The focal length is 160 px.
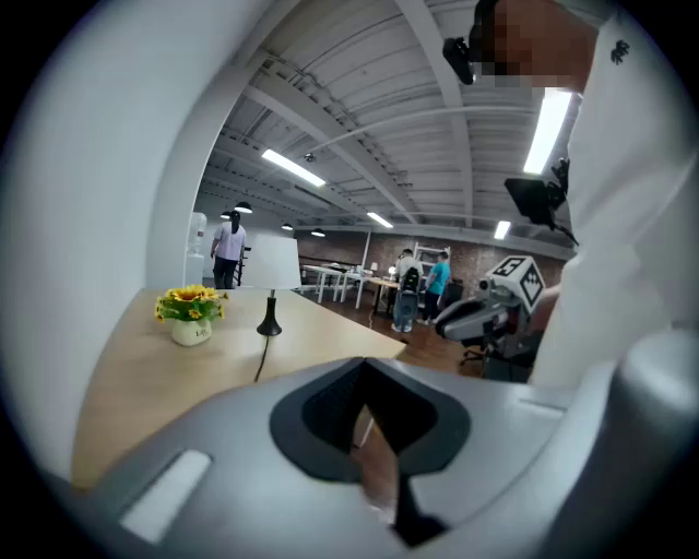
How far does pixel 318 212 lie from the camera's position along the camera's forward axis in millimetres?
5256

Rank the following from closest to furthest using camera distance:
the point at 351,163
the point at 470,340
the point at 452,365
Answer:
the point at 470,340 < the point at 452,365 < the point at 351,163

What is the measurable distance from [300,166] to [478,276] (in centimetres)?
538.7

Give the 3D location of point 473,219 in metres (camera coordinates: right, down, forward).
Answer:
(3.571, -1.676, 4.021)

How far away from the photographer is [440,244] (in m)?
4.861

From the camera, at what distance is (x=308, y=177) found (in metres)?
2.563

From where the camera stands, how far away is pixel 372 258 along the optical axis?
535.1cm

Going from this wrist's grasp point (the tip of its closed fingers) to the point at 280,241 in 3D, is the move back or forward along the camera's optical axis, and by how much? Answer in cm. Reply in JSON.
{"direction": "forward", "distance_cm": 40.9}

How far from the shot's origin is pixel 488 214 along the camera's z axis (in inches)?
129.68

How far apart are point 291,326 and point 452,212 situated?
488.8 cm

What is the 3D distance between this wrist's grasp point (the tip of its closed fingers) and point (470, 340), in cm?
24.3

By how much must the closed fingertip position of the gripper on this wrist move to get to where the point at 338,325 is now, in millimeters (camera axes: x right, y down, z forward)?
(-75, 194, 701)

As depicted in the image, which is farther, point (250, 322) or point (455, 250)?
point (455, 250)

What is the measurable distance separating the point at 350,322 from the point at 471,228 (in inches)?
210.20

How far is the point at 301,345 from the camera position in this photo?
1.837 ft

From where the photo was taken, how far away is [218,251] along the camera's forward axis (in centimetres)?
222.2

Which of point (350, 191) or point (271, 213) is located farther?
point (271, 213)

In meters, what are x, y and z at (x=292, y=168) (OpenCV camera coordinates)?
(-0.953, -1.756, 2.290)

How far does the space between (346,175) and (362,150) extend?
113.1 cm

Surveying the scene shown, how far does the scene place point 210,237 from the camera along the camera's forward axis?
180.28 inches

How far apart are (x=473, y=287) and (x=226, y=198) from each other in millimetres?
8730

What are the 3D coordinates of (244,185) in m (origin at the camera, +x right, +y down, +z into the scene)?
(-3.274, -2.823, 4.118)

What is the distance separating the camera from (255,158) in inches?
108.57

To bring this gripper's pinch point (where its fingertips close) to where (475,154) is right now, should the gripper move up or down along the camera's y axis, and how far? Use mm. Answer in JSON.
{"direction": "up", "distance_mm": 1864}

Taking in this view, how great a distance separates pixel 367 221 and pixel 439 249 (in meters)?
2.526

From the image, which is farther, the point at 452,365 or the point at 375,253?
the point at 375,253

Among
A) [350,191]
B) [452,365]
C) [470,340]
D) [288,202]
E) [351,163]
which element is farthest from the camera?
[288,202]
